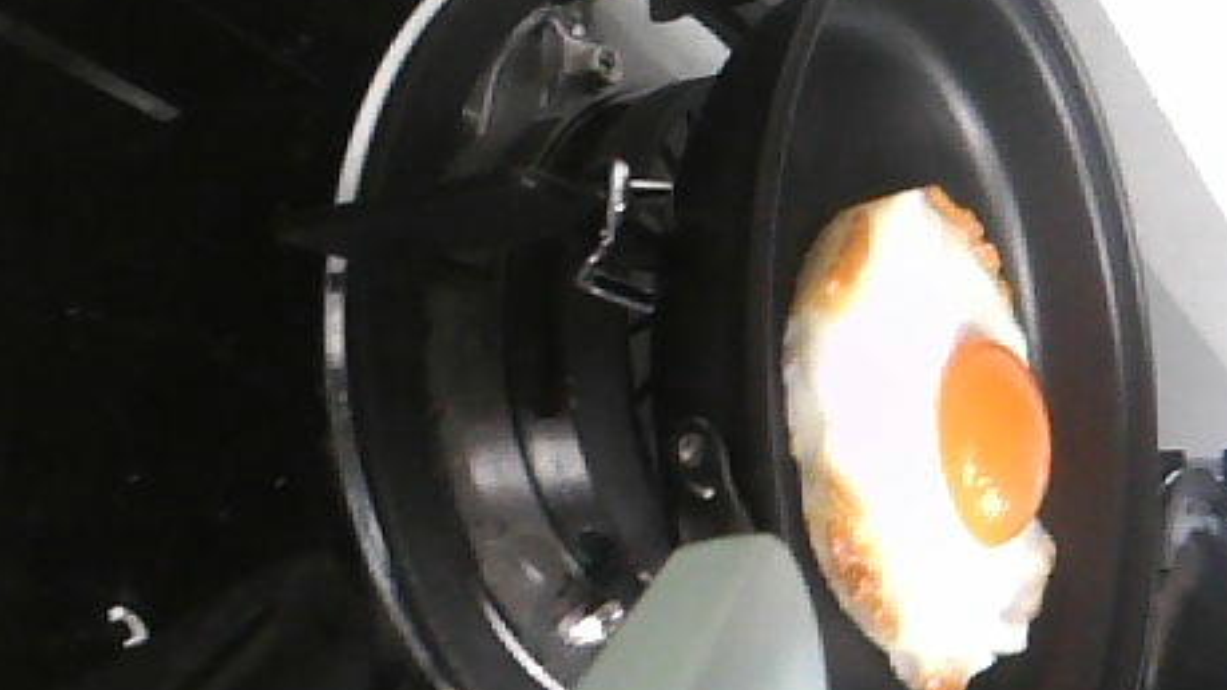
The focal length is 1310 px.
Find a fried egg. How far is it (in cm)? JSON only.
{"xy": [928, 439], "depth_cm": 23.9}
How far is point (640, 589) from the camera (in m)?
0.247
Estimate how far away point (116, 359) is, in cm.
18.3
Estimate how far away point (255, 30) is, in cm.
20.6
